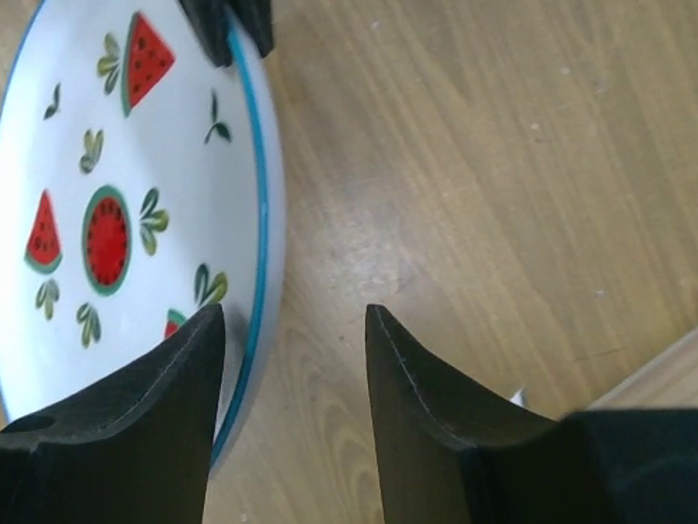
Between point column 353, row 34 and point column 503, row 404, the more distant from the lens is point column 353, row 34.
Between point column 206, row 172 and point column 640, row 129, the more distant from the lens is point column 640, row 129.
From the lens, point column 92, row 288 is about 20.8 centimetres away.
